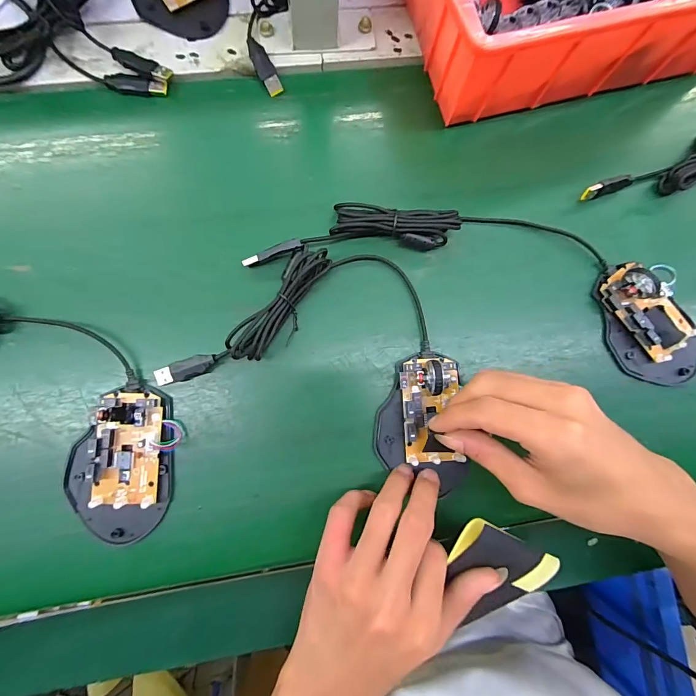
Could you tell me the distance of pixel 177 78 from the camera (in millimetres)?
301

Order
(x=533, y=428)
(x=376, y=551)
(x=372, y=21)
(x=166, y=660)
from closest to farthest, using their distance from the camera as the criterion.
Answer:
(x=533, y=428) < (x=376, y=551) < (x=166, y=660) < (x=372, y=21)

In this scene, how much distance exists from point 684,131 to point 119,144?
1.644 feet

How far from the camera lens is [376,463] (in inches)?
11.20

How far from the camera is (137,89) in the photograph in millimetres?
296

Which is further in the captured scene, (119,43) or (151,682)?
(151,682)

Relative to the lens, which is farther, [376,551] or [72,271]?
[72,271]

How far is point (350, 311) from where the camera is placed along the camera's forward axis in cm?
29.6

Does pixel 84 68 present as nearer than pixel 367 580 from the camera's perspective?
No

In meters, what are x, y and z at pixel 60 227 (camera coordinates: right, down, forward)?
(-0.229, -0.096, 0.290)

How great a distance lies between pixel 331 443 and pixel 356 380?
0.176ft

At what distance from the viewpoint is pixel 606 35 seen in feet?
0.85

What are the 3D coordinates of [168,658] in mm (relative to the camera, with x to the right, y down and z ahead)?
(-137, 237, 278)

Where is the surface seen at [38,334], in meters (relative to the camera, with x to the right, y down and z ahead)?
(-0.238, -0.010, 0.280)

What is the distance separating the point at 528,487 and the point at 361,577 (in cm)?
11.4

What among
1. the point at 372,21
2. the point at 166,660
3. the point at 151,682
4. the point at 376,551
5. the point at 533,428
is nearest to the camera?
the point at 533,428

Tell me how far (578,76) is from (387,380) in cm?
28.9

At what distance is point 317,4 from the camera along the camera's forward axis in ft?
0.89

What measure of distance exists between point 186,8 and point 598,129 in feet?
1.24

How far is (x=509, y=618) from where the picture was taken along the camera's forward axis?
37.7 centimetres

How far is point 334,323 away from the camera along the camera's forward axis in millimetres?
296

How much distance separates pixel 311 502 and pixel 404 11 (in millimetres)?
427

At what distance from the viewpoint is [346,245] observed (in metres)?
0.30
